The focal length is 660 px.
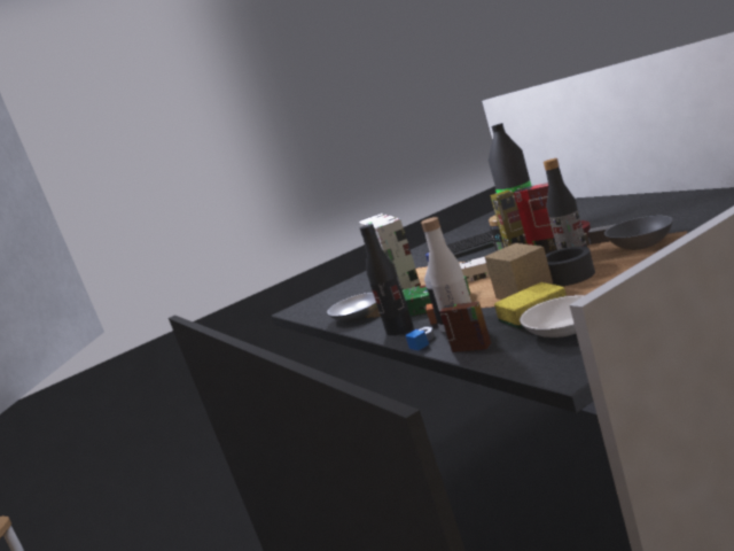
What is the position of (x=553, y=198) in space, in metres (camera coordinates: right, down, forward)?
(0.389, -0.161, 1.382)

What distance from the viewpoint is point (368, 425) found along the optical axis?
2.804ft

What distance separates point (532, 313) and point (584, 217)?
0.70 metres

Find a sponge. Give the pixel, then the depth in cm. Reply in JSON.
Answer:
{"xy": [525, 302], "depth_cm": 119.2}

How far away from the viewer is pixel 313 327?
1591 mm

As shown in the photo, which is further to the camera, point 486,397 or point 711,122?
point 486,397

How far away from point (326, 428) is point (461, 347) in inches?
11.88

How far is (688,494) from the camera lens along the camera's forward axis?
94.4 cm

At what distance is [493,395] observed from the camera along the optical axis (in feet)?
8.82

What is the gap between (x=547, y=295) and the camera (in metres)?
1.19

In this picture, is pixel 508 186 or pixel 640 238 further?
pixel 508 186

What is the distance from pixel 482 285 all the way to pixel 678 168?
651mm

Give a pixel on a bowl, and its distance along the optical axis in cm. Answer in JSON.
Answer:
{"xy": [551, 317], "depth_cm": 116.7}

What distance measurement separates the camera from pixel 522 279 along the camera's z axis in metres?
1.28

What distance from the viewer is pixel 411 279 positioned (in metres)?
1.54

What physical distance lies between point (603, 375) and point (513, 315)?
1.153ft

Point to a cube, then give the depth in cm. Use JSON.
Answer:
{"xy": [416, 340], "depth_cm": 123.3}

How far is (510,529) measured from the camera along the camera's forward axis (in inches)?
74.39

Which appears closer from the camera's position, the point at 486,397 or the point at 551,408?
the point at 551,408

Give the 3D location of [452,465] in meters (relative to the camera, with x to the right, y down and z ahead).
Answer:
(0.297, 0.661, 2.294)
